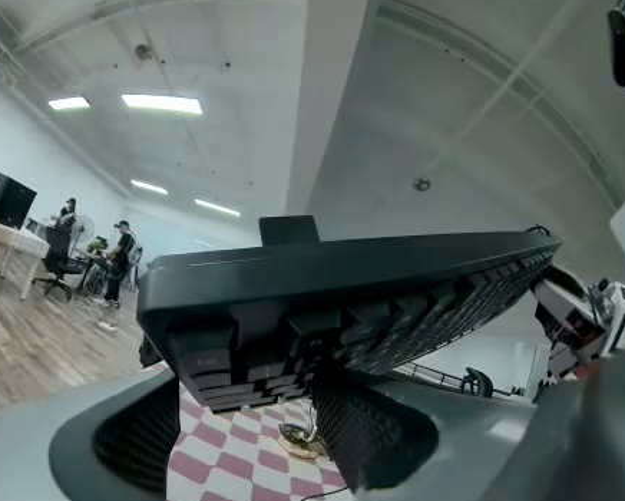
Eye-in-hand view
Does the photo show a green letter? no
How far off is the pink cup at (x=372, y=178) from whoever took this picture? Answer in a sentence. I'd need a view that shows the pink cup, and this one doesn't.
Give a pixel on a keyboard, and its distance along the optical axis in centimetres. (x=356, y=300), 7 centimetres
